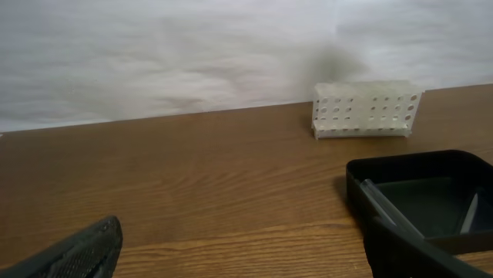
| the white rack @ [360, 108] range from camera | 46.3 cm |
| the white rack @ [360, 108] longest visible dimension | 18.6 cm |
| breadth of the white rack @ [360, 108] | 10.2 cm |
